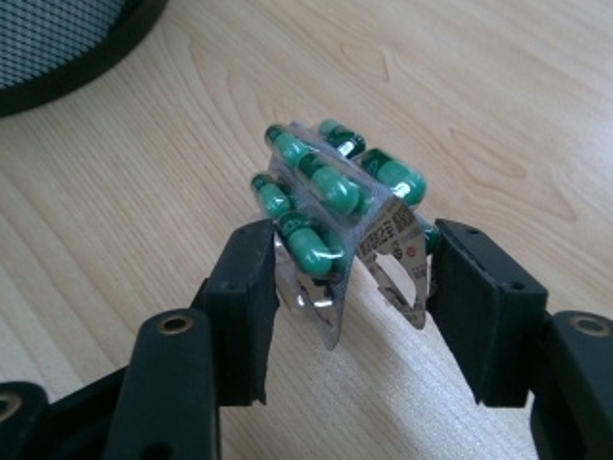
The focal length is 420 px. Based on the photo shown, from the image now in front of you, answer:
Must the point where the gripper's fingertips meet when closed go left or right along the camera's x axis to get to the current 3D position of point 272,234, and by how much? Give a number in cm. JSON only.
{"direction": "left", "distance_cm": 2.0}

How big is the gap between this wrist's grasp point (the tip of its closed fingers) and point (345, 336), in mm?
45

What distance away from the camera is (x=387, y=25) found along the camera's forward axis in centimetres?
20.8

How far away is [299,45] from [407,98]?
0.196 feet

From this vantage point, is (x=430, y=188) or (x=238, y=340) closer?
(x=238, y=340)

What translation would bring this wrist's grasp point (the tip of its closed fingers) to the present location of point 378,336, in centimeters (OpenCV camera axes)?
(1.3, 3.1, 3.3)

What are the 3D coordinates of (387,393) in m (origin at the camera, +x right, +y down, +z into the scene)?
(0.027, 0.054, 0.137)

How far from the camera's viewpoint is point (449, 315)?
8.9cm

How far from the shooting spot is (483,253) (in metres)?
0.08

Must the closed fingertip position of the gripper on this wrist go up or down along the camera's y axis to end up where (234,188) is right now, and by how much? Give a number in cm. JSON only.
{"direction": "up", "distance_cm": 2.3}

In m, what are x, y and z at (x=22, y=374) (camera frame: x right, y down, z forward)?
(-0.097, 0.049, 0.144)

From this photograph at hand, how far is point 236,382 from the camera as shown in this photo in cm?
7.5

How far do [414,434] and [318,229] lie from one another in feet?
0.25

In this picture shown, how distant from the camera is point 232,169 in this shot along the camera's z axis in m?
0.17

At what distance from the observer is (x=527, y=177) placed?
0.17m

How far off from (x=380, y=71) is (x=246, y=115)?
0.219ft

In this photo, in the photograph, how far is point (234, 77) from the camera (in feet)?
0.64

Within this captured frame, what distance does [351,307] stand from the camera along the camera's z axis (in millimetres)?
149

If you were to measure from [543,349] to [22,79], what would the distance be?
0.21m

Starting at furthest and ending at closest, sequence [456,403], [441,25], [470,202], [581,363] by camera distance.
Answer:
[441,25]
[470,202]
[456,403]
[581,363]

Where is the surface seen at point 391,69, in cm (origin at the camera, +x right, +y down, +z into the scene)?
(4.0, -7.6, 19.5)

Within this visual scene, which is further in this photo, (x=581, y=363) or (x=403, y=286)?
(x=403, y=286)

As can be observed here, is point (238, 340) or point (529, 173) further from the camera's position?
point (529, 173)

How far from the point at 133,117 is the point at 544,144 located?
0.18 m

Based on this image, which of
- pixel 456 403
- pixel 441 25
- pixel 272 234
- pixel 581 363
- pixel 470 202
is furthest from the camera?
pixel 441 25

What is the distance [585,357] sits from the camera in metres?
0.06

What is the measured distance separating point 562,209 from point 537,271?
1.19 inches
